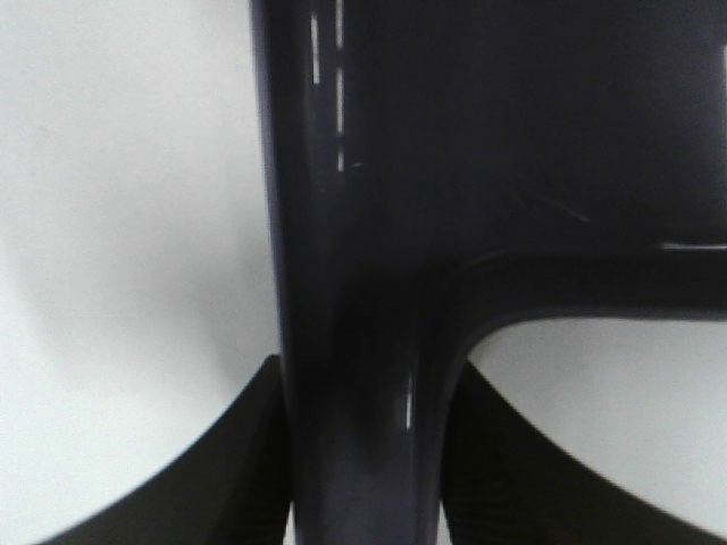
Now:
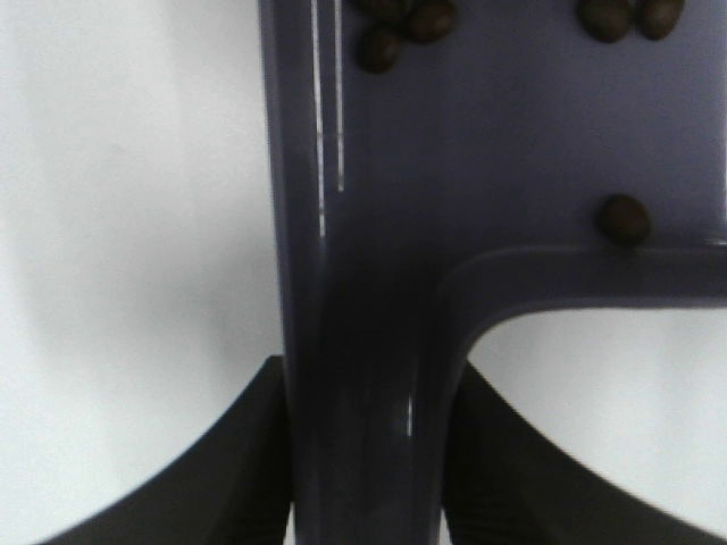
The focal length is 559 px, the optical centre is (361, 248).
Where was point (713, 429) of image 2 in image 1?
out of view
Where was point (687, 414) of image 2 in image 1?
out of view
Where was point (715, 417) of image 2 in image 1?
out of view
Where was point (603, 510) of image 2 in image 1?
on the gripper
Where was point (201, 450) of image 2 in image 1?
on the gripper
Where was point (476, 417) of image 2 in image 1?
on the gripper
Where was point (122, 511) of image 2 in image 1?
on the gripper
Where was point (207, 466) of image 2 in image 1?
on the gripper
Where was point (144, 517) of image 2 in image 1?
on the gripper
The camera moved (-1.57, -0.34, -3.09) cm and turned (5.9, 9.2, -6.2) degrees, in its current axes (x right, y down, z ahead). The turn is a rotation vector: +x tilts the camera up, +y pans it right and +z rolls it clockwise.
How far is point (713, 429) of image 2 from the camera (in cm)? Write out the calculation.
Same point in image 1: out of view, so can't triangulate
Depth by eye ≈ 15.2 cm
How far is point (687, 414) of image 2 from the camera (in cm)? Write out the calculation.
Same point in image 1: out of view, so can't triangulate
Depth by eye ≈ 15.1 cm
